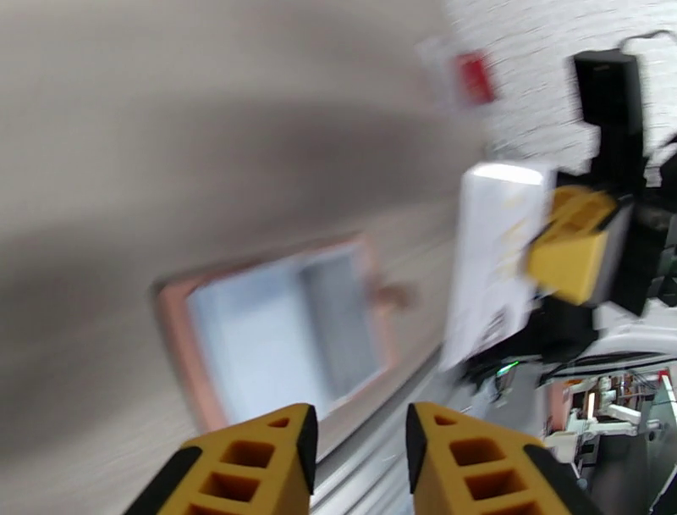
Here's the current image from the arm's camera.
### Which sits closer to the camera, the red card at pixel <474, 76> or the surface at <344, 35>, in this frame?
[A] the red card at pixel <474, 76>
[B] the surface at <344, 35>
[B]

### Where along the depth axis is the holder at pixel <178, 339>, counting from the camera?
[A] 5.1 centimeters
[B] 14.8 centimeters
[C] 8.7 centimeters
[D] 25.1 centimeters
[B]

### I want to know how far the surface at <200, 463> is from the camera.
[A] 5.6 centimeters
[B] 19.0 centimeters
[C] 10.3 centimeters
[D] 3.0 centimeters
[A]

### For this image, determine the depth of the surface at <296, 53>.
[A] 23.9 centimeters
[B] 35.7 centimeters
[A]

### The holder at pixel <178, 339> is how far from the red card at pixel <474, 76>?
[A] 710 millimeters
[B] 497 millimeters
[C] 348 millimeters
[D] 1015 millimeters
[B]

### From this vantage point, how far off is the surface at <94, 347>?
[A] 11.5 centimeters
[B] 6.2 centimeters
[A]

